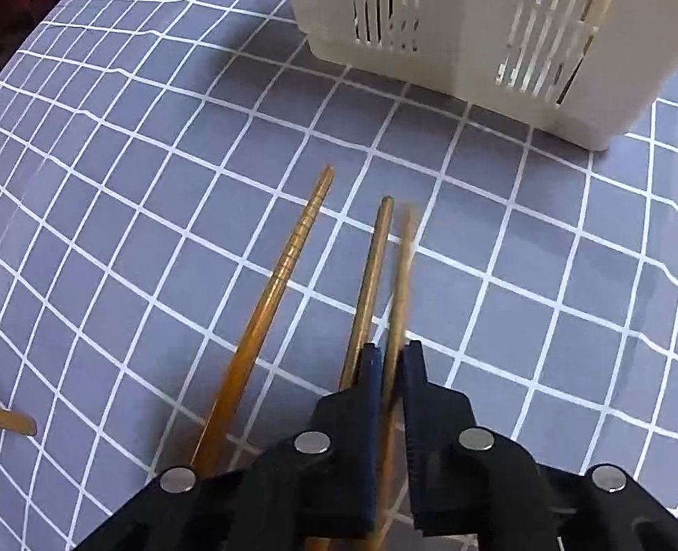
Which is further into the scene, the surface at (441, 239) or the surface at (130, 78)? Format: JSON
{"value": "surface at (130, 78)"}
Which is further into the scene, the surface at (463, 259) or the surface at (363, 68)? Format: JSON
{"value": "surface at (363, 68)"}
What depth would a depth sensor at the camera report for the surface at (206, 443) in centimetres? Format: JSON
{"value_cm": 13.0}
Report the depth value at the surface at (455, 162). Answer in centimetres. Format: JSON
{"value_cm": 14.6}
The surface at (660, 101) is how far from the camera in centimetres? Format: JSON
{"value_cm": 14.2}
